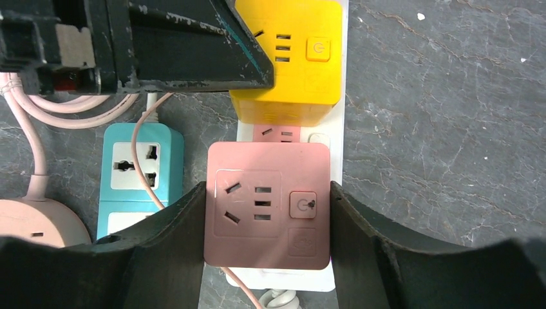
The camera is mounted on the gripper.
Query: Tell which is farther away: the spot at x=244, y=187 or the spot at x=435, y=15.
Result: spot at x=435, y=15
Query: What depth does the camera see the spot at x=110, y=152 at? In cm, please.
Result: 19.6
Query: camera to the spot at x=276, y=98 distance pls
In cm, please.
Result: 14.4
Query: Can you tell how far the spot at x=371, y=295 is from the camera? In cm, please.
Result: 8.1
